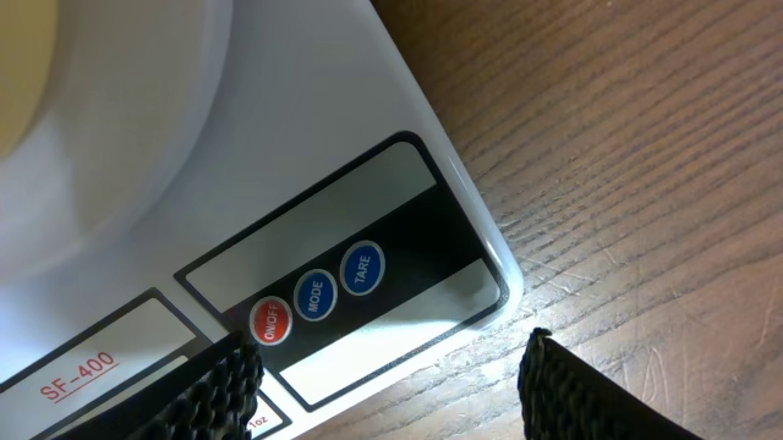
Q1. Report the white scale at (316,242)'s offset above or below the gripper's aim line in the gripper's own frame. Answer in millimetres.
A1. Move the gripper 25 millimetres up.

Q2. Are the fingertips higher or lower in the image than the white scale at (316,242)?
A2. In the image, the fingertips appear lower than the white scale at (316,242).

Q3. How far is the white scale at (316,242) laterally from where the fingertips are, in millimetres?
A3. About 18 millimetres left, I think.

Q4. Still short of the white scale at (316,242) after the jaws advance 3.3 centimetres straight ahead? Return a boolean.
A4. false

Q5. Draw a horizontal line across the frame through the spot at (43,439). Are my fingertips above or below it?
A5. In the frame, the fingertips are above the spot at (43,439).

